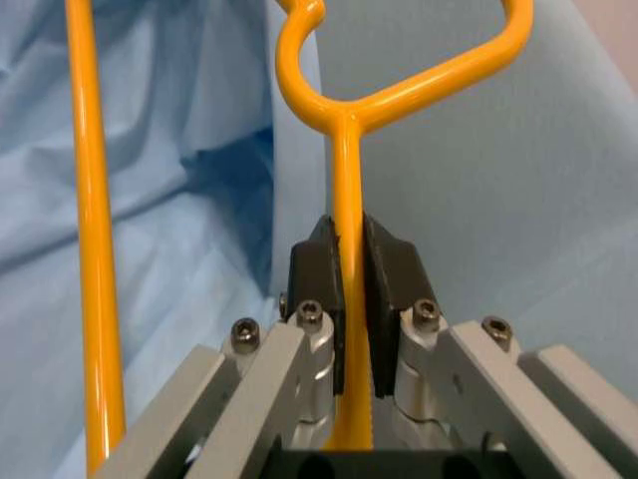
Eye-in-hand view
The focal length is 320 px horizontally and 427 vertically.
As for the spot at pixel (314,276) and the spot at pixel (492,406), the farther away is the spot at pixel (314,276).
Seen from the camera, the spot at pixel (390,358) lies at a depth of 9.5 cm.
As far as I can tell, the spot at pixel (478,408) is 6.8 cm from the camera.
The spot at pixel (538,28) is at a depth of 37.3 cm.
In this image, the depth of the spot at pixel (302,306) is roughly 8.9 cm.
